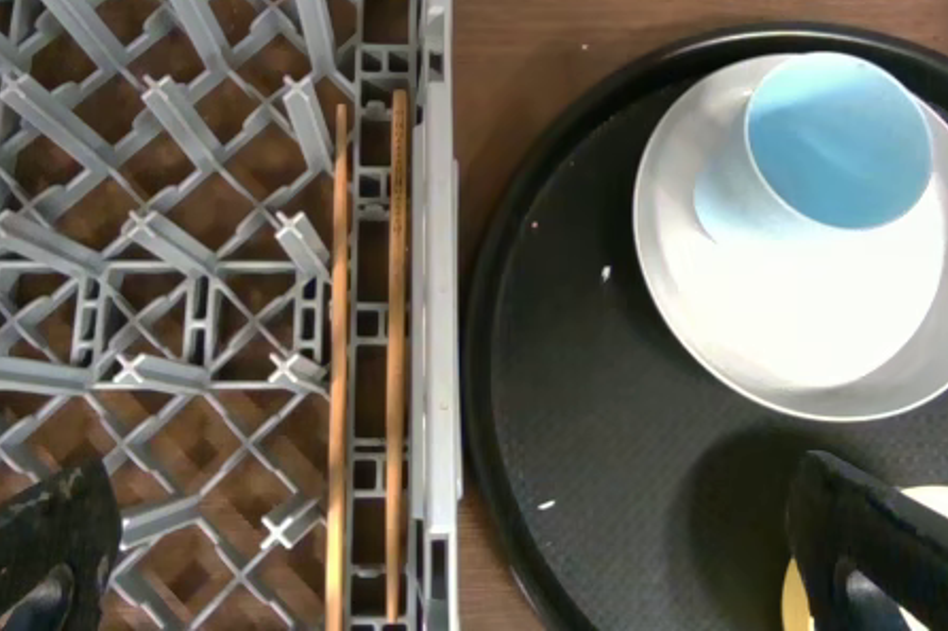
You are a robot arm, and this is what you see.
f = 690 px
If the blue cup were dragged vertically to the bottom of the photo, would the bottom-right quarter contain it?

Yes.

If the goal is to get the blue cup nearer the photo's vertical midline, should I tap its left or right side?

Right.

